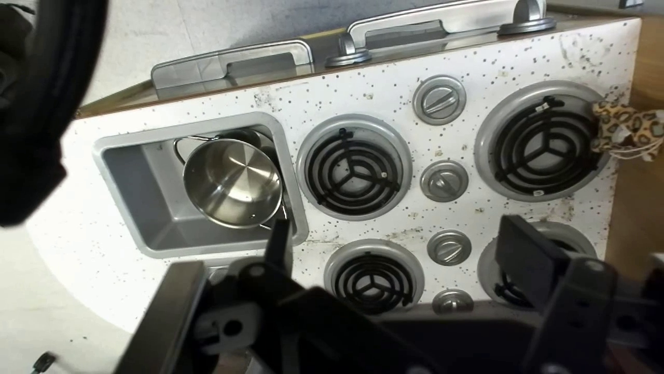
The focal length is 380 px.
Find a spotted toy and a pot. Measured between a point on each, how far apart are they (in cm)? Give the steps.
Spotted toy: at (628, 125), depth: about 32.7 cm
Pot: at (234, 184), depth: about 49.8 cm
Gap in the image plane: about 38.5 cm
Depth gap = 49.8 - 32.7 = 17.1 cm
Total distance = sqrt(gap in the image plane^2 + depth gap^2) = sqrt(38.5^2 + 17.1^2) = 42.1 cm
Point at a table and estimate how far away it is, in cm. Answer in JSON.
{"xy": [321, 99], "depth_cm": 39.7}
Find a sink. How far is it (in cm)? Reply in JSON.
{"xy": [140, 189], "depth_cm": 52.4}
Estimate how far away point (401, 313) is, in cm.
51.7
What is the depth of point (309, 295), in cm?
9.5
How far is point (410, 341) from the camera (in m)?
0.086
